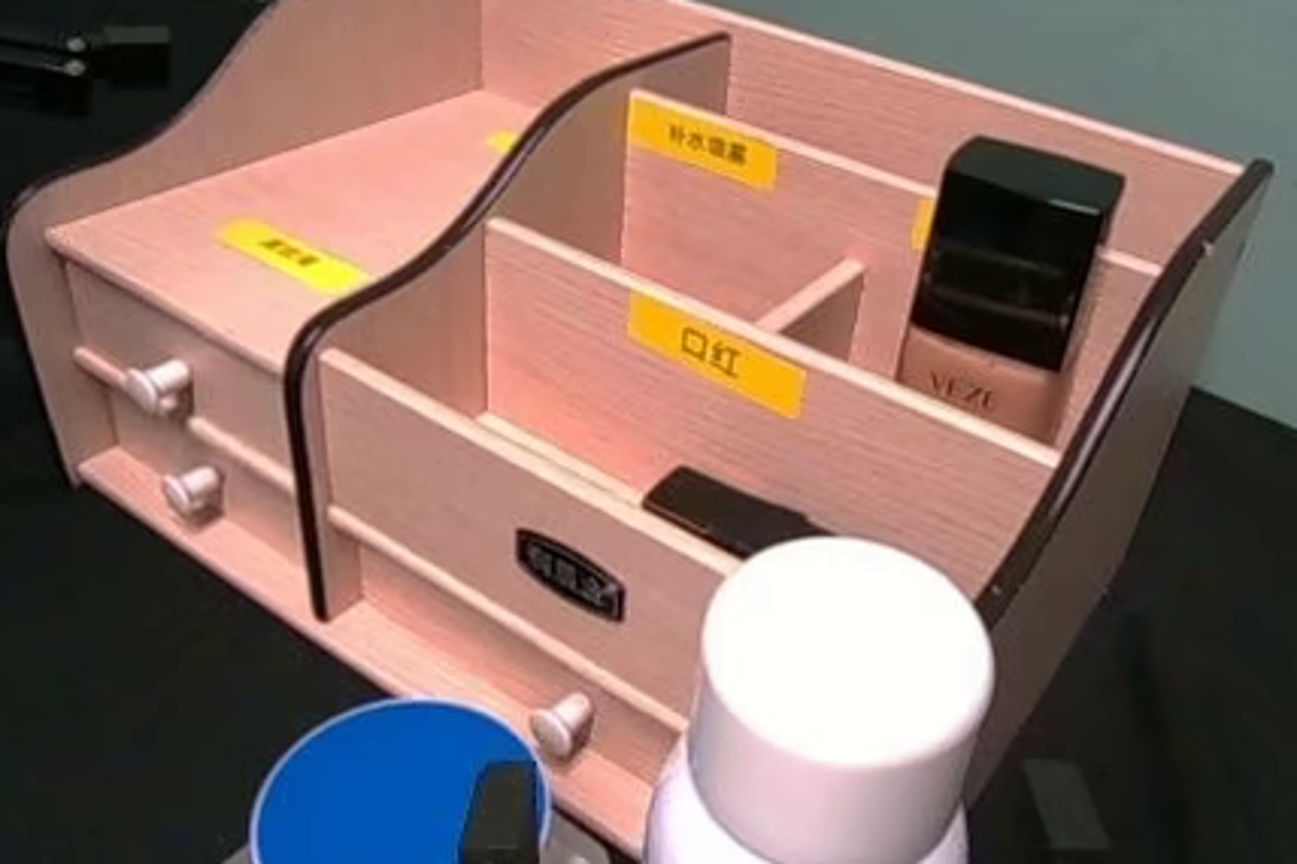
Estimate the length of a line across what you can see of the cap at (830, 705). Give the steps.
Actual size ≈ 3.2 cm
Opposite edges: (703, 669), (971, 745)
Size in the image = √((971 - 703)² + (745 - 669)²) = 279 px
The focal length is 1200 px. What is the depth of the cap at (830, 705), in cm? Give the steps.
Distance from the camera = focal length · actual size / size in the image = 1200 · 3.2 / 279 = 13.8 cm
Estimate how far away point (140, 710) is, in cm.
30.0
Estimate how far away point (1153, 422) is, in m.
0.300
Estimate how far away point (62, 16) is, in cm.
70.8
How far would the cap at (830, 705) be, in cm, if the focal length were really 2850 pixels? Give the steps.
Distance from the camera = focal length · actual size / size in the image = 2850 · 3.2 / 279 = 32.7 cm
